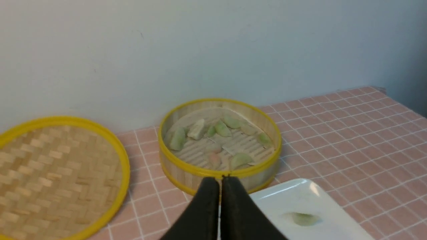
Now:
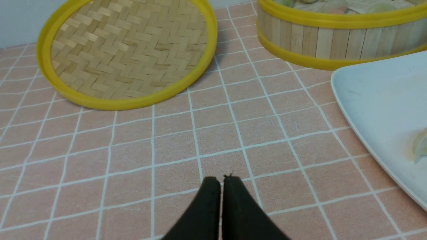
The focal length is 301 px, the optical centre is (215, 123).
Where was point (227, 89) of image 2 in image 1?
[139, 222]
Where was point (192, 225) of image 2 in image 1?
on the gripper
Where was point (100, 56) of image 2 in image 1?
[27, 196]
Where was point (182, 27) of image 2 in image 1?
[100, 164]
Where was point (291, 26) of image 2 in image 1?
[183, 172]
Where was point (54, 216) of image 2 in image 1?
out of view
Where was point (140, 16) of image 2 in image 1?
[62, 152]
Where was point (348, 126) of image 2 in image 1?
out of view
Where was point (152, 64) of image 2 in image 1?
[75, 200]
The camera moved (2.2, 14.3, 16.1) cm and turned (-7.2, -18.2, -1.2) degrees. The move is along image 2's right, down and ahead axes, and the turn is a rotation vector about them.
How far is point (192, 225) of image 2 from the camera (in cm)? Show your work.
Match in image 1: it moves with the camera, so can't triangulate
Depth ≈ 8.0 cm
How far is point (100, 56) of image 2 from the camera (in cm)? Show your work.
Match in image 1: (27, 196)
Lens distortion: small
Corrected for the turn = (27, 196) rotated by (7.2, 18.2, 1.2) degrees = (143, 148)
Parallax in y = 148 - 56 = 92 px
Pixels from centre = 148 - 123 = 25 px
Depth = (focal length * move down - pixels from centre * move ahead) / parallax = (301 * 14.3 - 25 * 16.1) / 92 = (4304.3 - 402.5) / 92 = 3901.8 / 92 = 42.4 cm
